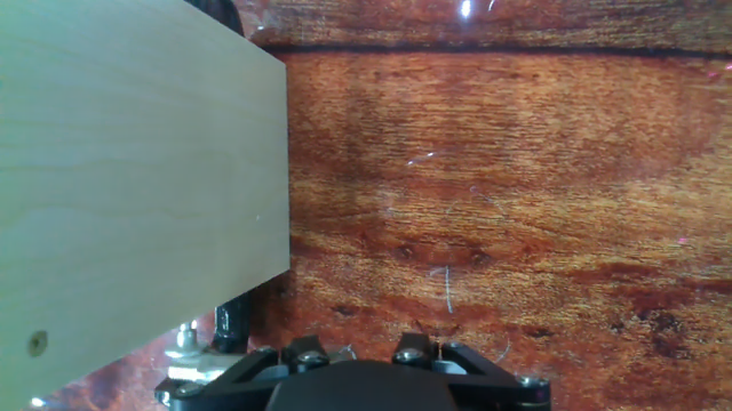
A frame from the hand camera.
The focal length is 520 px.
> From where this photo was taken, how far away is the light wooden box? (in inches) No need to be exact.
9 in
